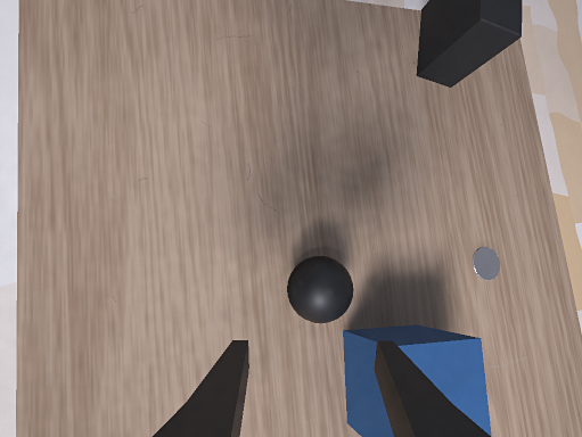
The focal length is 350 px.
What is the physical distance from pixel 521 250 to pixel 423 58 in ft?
0.572

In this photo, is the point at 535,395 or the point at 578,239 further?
the point at 578,239

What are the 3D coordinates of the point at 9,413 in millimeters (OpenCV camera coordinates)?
(-142, 98, 175)

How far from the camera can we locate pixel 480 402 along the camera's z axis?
0.186 m

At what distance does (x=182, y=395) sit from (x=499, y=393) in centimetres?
22.5

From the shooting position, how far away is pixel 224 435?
3.64 inches

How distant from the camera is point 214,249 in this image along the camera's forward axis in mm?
215

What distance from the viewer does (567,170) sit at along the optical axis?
316mm

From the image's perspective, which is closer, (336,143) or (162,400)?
(162,400)

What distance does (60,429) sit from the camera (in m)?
0.179

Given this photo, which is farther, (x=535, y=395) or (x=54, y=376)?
(x=535, y=395)

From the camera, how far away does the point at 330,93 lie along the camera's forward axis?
0.843 ft

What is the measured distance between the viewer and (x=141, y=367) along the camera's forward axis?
0.194 meters

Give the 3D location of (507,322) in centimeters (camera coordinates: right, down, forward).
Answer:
(16.7, 8.0, 26.9)

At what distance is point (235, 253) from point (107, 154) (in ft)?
0.315

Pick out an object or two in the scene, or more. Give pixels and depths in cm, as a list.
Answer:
- coin (485, 263): 26.9 cm
- ball (320, 289): 19.0 cm
- block (432, 355): 18.2 cm
- box (464, 36): 23.5 cm

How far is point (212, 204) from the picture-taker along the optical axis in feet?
0.720

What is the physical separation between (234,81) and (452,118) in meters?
0.179
